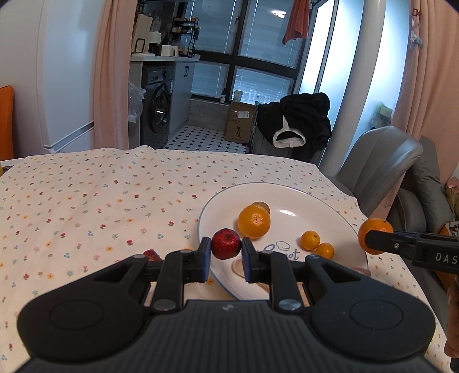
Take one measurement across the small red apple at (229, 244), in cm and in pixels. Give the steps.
True size: about 1.9 cm
Edge pixels: (211, 244), (240, 244)
Apparent size = 240 - 211 = 29 px
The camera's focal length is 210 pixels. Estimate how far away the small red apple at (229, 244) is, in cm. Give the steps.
Depth = focal length * true size / apparent size = 210 * 1.9 / 29 = 13.8 cm
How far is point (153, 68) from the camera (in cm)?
134.8
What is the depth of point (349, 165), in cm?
110.1
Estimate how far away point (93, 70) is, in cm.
76.6
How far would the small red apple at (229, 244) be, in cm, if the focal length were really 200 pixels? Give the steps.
Depth = focal length * true size / apparent size = 200 * 1.9 / 29 = 13.1 cm
